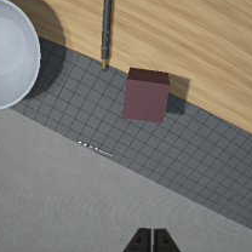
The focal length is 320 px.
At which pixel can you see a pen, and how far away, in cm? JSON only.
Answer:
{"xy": [107, 10], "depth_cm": 32.4}

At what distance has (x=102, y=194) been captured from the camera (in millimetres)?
1336

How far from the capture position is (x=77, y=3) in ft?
1.085

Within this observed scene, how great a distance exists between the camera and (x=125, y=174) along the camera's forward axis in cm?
128.2

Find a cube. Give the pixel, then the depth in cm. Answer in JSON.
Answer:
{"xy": [146, 95], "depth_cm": 32.8}

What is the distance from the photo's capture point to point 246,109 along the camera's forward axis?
37.2cm

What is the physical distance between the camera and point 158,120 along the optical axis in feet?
1.114

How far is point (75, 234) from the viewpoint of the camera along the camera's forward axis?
146.3cm

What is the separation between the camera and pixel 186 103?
1.237 ft

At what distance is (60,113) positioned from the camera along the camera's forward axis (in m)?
0.394
